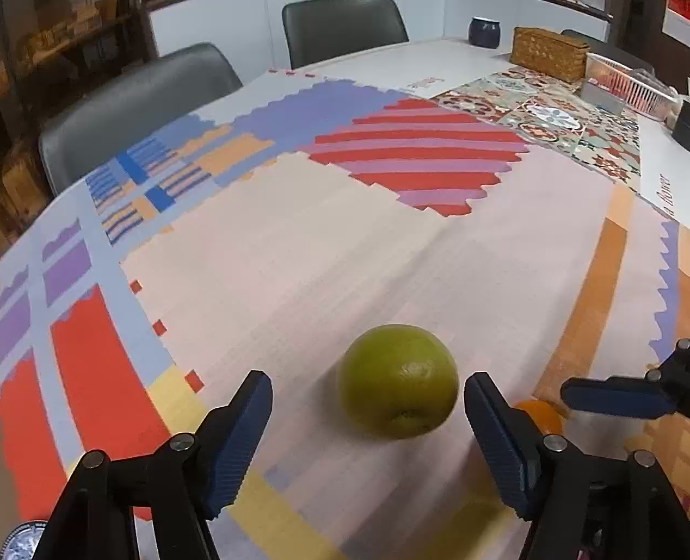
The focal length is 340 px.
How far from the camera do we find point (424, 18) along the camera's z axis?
1296mm

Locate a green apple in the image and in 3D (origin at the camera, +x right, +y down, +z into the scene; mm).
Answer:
(396,380), at (18, 35, 111)

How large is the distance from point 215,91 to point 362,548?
62.8 centimetres

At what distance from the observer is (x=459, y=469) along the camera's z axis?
125 mm

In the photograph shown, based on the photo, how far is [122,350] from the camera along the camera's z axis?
17.8 centimetres

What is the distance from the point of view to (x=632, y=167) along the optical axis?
0.287 m

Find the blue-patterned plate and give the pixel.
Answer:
(18, 554)

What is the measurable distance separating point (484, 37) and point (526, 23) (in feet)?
3.137

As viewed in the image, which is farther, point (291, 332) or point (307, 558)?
point (291, 332)

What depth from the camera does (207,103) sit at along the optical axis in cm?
48.3

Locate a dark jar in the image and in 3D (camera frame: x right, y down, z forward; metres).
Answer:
(486, 32), at (0.364, -0.671, 0.656)

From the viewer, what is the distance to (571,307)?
0.172 meters

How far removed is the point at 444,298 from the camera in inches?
7.28

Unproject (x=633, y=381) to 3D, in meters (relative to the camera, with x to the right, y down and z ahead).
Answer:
(0.126, 0.044, 0.101)

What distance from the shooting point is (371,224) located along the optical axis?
0.753ft

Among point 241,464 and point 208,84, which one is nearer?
point 241,464

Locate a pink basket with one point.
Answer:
(628, 87)

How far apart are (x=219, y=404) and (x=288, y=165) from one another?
0.713 feet

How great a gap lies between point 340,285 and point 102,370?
16.7 cm

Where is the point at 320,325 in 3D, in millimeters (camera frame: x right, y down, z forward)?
(-13, 25, 180)

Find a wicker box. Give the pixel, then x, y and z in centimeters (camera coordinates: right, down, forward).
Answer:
[549,54], at (43.1, -50.0, 50.2)

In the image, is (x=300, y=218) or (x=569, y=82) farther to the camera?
(x=569, y=82)
